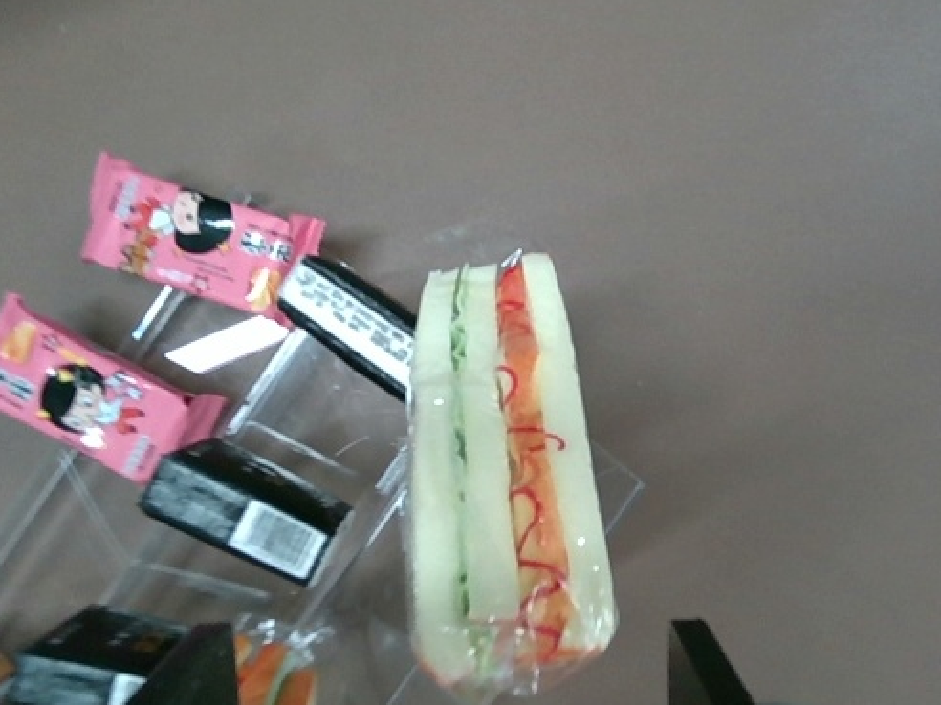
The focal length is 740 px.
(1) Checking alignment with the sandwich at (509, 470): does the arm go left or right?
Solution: right
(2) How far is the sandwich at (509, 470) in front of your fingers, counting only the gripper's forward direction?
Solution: approx. 5.6cm
